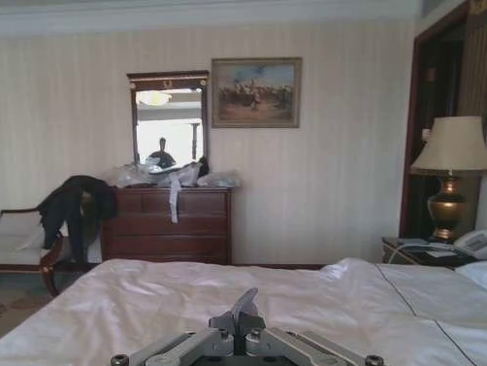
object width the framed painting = 0.81 m
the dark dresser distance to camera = 3.31 m
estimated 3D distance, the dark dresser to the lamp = 2.15 m
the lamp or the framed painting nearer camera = The lamp
